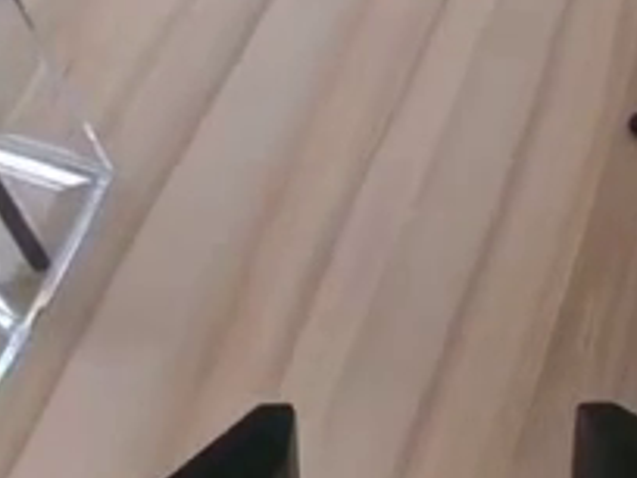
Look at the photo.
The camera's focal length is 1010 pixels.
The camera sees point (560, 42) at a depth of 12 in.
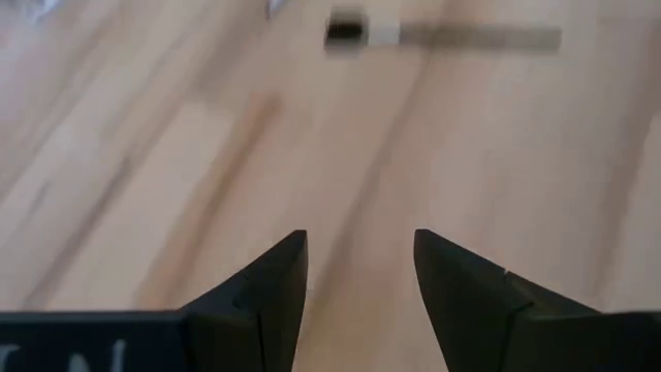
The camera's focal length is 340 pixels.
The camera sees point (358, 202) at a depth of 8 in.
